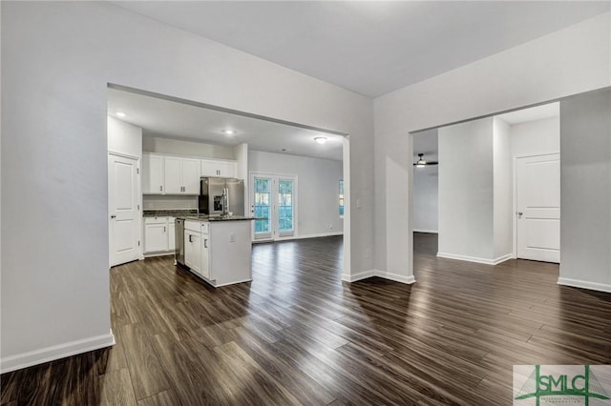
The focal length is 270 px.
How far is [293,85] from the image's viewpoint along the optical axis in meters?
3.37

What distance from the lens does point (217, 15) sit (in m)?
2.39

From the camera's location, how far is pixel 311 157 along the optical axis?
371 inches

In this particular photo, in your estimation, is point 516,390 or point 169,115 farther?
point 169,115

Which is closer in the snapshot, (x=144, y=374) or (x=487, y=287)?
(x=144, y=374)

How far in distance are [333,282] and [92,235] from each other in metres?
2.92

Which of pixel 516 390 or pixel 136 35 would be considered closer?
pixel 516 390

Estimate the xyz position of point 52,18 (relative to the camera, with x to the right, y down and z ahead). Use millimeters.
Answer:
(-1884, -1373, 2004)

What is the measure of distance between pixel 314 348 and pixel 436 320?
130 cm

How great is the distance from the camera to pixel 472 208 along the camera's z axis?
531 cm

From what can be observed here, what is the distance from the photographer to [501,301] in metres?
3.14

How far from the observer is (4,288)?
1842mm

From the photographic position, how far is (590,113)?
358 cm

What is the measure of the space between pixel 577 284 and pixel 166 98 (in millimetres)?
5535

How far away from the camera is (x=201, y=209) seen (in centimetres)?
687

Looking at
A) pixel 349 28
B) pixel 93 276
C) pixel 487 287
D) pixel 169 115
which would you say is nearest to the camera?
pixel 93 276

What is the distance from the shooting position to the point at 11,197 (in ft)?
6.15

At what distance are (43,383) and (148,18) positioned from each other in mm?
2890

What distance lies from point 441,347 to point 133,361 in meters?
2.34

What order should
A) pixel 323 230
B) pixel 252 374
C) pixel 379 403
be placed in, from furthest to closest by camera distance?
1. pixel 323 230
2. pixel 252 374
3. pixel 379 403

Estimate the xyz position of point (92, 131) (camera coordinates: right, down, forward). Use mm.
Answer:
(-1694, -572, 2141)

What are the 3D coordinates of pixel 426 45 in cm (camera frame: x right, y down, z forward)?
(128, -167, 285)

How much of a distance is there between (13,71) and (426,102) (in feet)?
13.4
